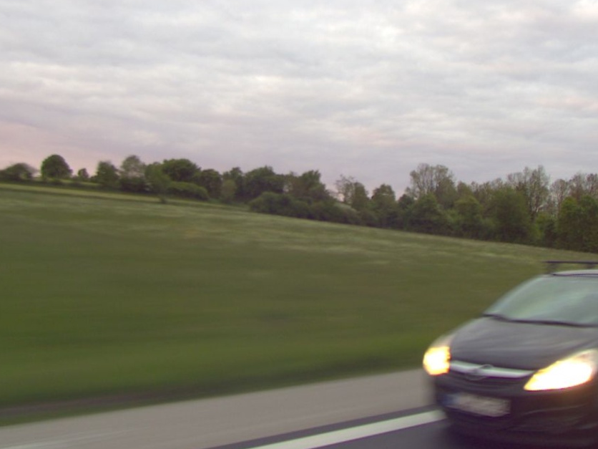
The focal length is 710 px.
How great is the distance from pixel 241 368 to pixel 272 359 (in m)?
0.68

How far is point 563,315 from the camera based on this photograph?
21.1 feet

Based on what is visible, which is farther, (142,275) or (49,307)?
(142,275)

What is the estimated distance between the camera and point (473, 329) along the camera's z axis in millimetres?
6661

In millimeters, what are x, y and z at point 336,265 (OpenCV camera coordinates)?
(1898, 1983, 35639)

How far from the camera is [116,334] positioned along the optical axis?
551 inches

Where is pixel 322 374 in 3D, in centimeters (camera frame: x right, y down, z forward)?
(31, 192, 938)

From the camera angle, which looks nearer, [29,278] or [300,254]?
[29,278]

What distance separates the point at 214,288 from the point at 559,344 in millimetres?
17011

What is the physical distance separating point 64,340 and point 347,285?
14996 mm

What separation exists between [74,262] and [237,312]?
10628 mm

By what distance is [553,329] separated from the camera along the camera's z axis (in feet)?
19.8

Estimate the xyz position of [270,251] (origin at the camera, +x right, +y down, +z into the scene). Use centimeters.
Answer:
(-170, 155, 4133)

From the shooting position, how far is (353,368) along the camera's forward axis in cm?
992

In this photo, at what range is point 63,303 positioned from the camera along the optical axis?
15528 millimetres

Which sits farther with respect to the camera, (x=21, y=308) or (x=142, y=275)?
(x=142, y=275)

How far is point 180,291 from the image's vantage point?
65.2ft

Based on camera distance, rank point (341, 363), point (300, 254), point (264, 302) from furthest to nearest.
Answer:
point (300, 254), point (264, 302), point (341, 363)

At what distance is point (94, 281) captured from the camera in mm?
20582

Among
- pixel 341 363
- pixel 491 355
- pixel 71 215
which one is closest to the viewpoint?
pixel 491 355

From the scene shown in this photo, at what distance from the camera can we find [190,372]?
329 inches

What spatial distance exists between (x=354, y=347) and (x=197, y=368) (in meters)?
2.74

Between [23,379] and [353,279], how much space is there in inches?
863
